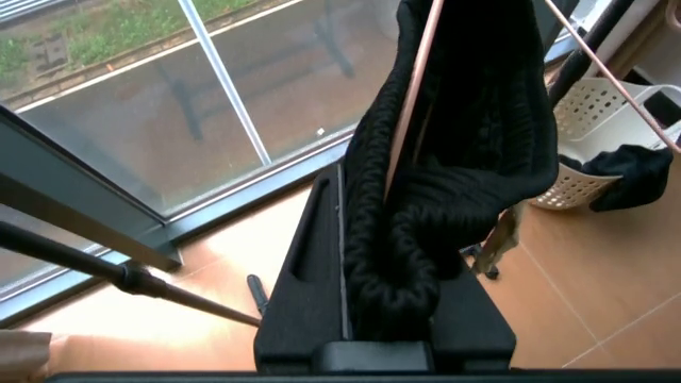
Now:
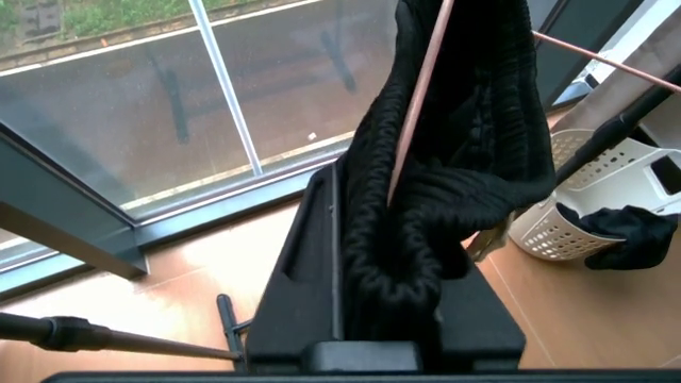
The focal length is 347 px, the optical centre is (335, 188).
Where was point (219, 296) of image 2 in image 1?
[249, 276]
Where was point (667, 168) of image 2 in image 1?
[661, 104]
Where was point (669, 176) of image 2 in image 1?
[663, 110]
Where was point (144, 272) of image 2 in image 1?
[179, 264]
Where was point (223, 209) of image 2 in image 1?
[242, 198]
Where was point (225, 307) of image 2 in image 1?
[255, 287]
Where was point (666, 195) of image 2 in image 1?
[661, 129]
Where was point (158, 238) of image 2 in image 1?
[186, 232]
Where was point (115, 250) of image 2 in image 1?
[153, 245]
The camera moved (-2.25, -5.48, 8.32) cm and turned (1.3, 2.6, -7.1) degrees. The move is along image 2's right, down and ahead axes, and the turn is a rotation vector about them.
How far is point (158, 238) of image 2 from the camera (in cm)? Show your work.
Same point in image 1: (186, 232)
Lens distortion: small
Corrected for the turn = (186, 232) rotated by (-1.3, -2.6, 7.1) degrees = (162, 221)
Parallax in y = 221 - 238 = -17 px
Pixels from centre = 221 - 188 = 33 px
Depth = (focal length * move down - pixels from centre * move ahead) / parallax = (347 * (-5.48) - 33 * 8.32) / (-17) = (-1901.56 - 274.56) / (-17) = -2176.12 / (-17) = 128.0 cm
